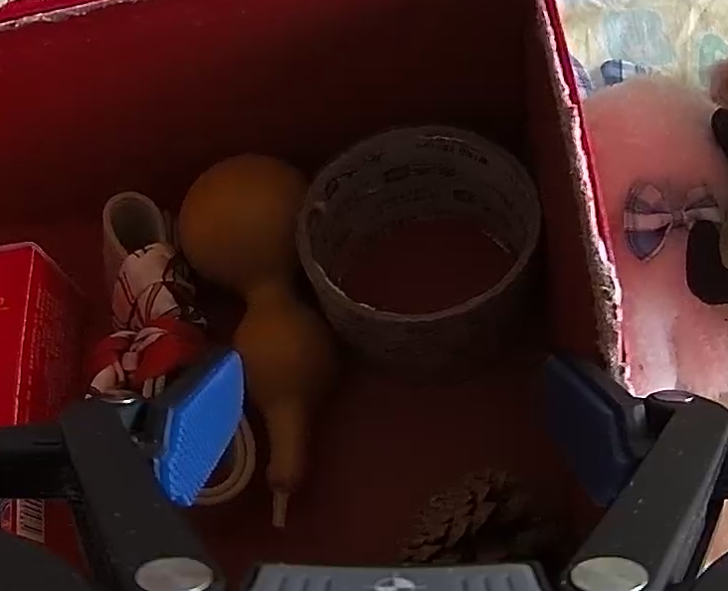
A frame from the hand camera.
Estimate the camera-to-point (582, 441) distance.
about 10.6 cm
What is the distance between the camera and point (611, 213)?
about 24.0 cm
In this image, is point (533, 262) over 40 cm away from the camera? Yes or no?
no
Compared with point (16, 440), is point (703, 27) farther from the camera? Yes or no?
yes
